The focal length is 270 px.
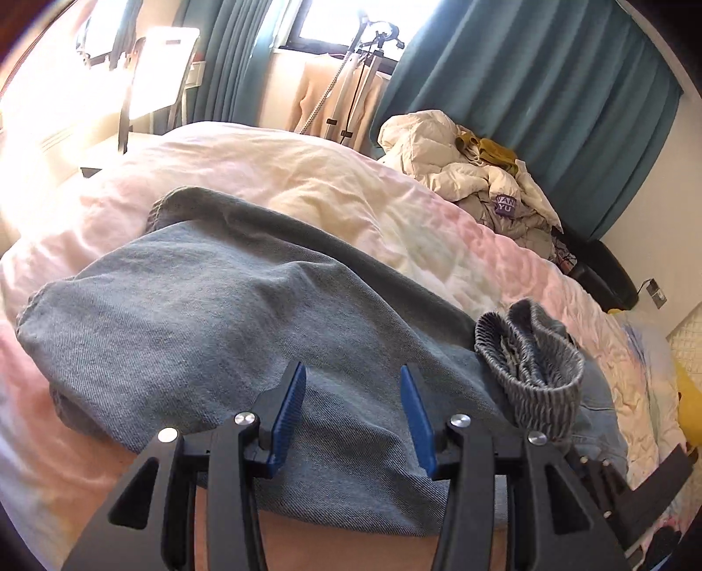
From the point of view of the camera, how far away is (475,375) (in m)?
0.22

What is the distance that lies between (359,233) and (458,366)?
177 mm

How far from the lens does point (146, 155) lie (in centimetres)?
24.5

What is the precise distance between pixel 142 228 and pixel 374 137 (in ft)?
4.13

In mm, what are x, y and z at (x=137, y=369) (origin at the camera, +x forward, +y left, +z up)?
(80, 85, -28)

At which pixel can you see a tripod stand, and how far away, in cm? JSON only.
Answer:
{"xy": [347, 84], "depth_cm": 89.7}

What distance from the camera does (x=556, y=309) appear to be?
16.03 inches

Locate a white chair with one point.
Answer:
(158, 75)

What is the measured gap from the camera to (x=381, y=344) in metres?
0.19

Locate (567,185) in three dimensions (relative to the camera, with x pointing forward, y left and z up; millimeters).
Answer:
(1109, -1307, 687)

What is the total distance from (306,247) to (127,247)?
145mm

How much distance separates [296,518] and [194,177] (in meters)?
0.34

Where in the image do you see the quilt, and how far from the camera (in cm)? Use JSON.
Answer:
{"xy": [395, 211], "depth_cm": 36.1}

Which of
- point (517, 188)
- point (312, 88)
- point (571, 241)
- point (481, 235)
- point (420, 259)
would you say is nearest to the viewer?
point (420, 259)

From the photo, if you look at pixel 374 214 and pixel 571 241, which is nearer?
pixel 374 214

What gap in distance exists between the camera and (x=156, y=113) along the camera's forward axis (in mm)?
984

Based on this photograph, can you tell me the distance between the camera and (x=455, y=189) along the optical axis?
83.0 centimetres

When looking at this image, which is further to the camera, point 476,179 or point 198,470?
point 476,179

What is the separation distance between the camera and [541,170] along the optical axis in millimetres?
1114

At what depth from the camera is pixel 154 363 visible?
0.09 meters
